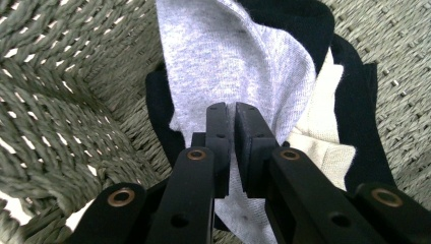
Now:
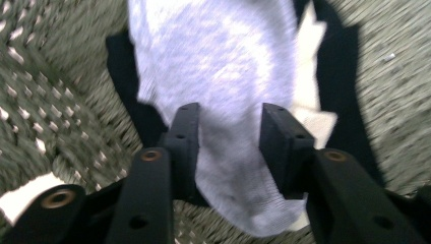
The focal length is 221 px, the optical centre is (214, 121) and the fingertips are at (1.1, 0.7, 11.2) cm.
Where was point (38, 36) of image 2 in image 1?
[84, 70]
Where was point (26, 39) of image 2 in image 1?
[76, 73]
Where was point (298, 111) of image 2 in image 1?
[316, 142]
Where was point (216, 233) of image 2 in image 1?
out of view
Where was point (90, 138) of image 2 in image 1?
[127, 163]
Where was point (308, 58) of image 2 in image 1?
[327, 96]
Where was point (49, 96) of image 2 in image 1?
[93, 124]
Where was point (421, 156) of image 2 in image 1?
out of view
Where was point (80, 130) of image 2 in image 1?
[118, 156]
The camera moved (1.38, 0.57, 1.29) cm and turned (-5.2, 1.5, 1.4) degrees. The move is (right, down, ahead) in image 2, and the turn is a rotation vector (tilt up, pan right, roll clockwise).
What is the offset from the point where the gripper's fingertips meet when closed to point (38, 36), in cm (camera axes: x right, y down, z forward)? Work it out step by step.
Match in image 1: (84, 70)
Lens distortion: small
Without the rotation = (84, 70) rotated by (5.2, -1.5, -1.4) degrees = (71, 51)
Parallax in x = 71 − 38 = 33 px
Pixels from centre = 71 − 214 = -143 px
Depth = (focal length × move right − pixels from centre × move ahead) ÷ parallax = (221 × 1.38 − (-143) × 1.29) ÷ 33 = (304.98 − (-184.47)) ÷ 33 = 489.45 ÷ 33 = 14.8 cm
Right of the camera ≈ -12.0 cm
Down from the camera ≈ -5.8 cm
Offset = (right, down, depth) − fingertips = (-12.0, -5.8, 14.8) − (1.1, 0.7, 11.2) = (-13.1, -6.5, 3.6) cm
Between the fingers? no
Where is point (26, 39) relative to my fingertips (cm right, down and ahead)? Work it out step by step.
Match in image 1: (76, 73)
Lens distortion: small
Without the rotation = (76, 73) rotated by (5.2, -1.5, -1.4) degrees = (63, 54)
Parallax in x = 63 − 26 = 37 px
Pixels from centre = 63 − 214 = -151 px
Depth = (focal length × move right − pixels from centre × move ahead) ÷ parallax = (221 × 1.38 − (-151) × 1.29) ÷ 37 = (304.98 − (-194.79)) ÷ 37 = 499.77 ÷ 37 = 13.5 cm
Right of the camera = (x − centre x) × depth ÷ focal length = (26 − 214) × 13.5 ÷ 221 = -11.5 cm
Down from the camera = (y − centre y) × depth ÷ focal length = (39 − 121) × 13.5 ÷ 221 = -5.0 cm
Offset = (right, down, depth) − fingertips = (-11.5, -5.0, 13.5) − (1.1, 0.7, 11.2) = (-12.6, -5.7, 2.3) cm
Between the fingers? no
